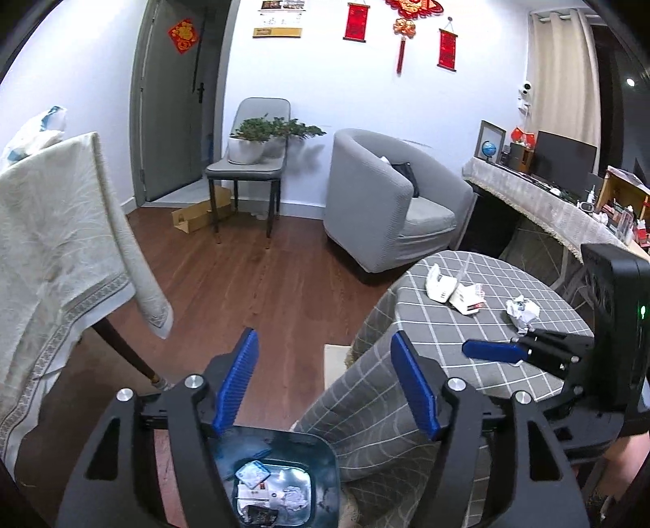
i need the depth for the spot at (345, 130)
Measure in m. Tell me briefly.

The depth at the spot at (345, 130) is 1.19 metres.

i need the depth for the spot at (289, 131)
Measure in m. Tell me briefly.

The depth at the spot at (289, 131) is 1.25 metres.

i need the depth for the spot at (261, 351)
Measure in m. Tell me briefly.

The depth at the spot at (261, 351) is 0.82 metres.

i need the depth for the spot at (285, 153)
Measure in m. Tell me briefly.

The depth at the spot at (285, 153) is 1.40 metres.

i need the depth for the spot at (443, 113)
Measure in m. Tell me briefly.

The depth at the spot at (443, 113) is 1.31 metres.

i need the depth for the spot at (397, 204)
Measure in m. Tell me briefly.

The depth at the spot at (397, 204) is 0.90 metres.

